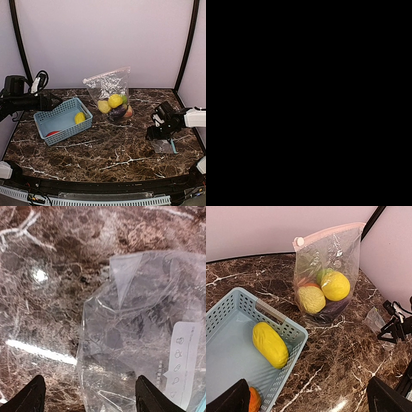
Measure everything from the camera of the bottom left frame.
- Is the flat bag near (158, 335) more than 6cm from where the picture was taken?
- Yes.
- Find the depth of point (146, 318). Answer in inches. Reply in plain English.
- Along the camera's viewing axis, point (146, 318) is 4.5in out.
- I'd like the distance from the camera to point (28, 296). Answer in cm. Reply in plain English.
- Looking through the camera, point (28, 296) is about 12.3cm away.
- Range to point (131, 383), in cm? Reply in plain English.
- Seen from the camera, point (131, 383) lies at a depth of 12.1cm.
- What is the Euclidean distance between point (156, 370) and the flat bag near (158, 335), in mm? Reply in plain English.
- The 3D distance between point (156, 370) and the flat bag near (158, 335) comes to 33mm.
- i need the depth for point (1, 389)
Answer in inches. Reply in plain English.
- The distance from the camera to point (1, 389) is 5.5in.
